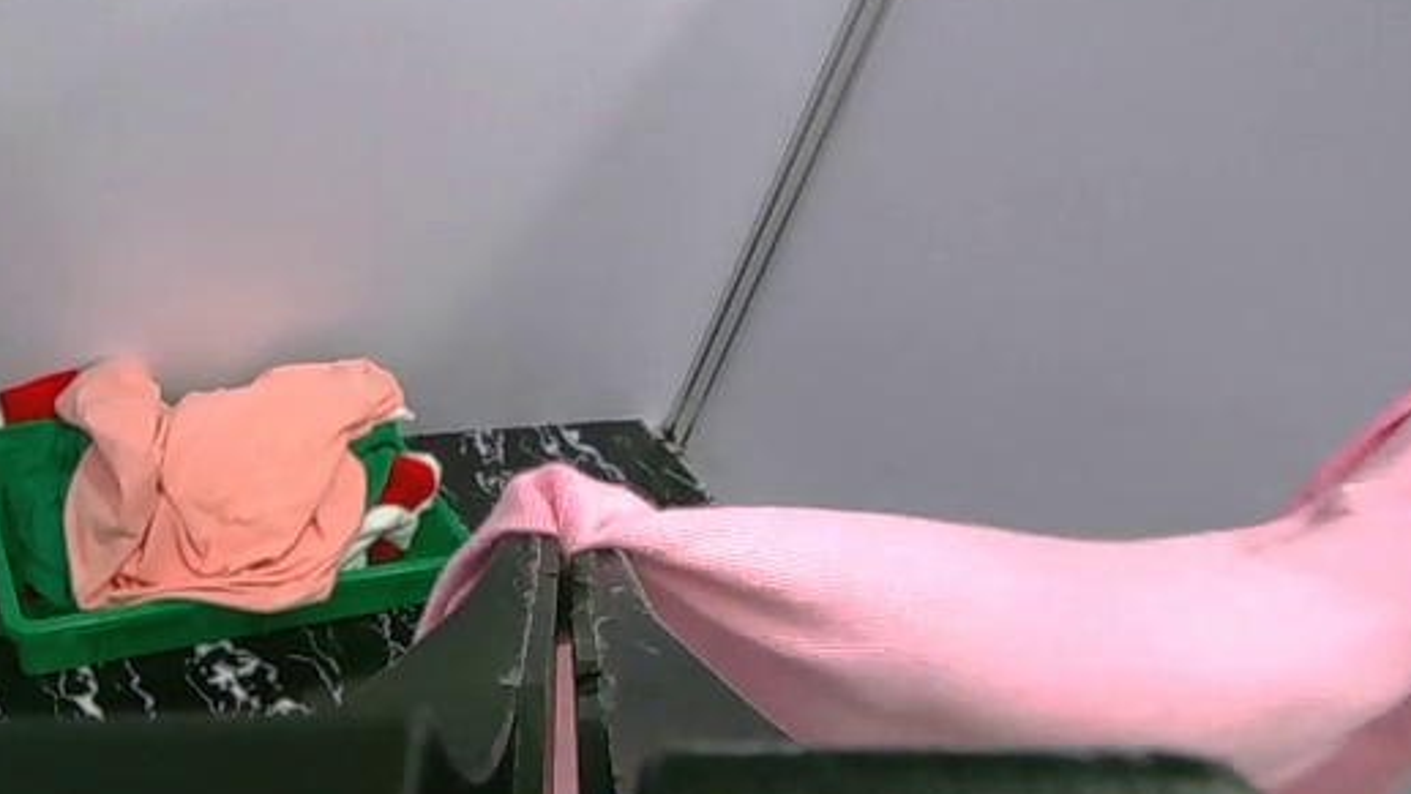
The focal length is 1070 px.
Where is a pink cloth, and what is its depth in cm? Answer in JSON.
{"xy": [225, 497], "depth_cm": 80.8}
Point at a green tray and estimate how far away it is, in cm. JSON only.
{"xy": [53, 639], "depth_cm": 73.1}
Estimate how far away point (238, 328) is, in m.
0.958
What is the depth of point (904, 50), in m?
1.076
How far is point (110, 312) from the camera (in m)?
0.883
